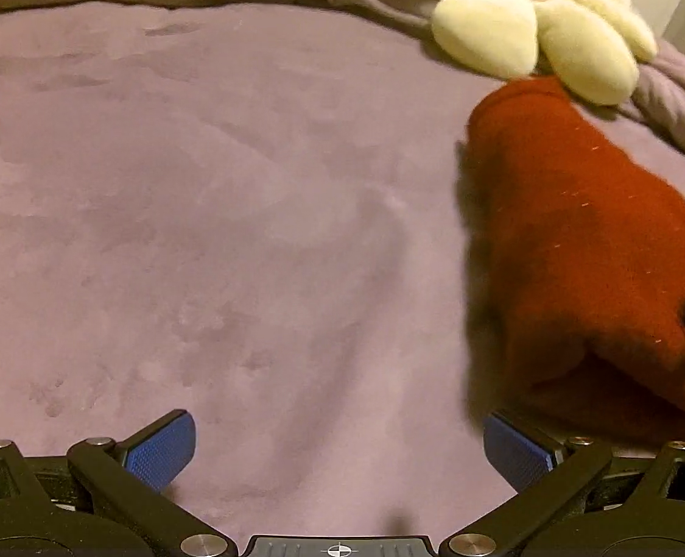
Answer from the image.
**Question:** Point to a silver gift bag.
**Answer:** no silver gift bag in this image

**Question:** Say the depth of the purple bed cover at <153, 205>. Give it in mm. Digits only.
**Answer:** 271

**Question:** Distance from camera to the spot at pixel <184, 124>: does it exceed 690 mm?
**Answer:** nope

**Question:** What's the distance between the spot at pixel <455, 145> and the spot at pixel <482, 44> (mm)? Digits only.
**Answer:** 248

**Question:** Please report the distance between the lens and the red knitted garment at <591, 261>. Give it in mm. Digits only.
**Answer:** 199

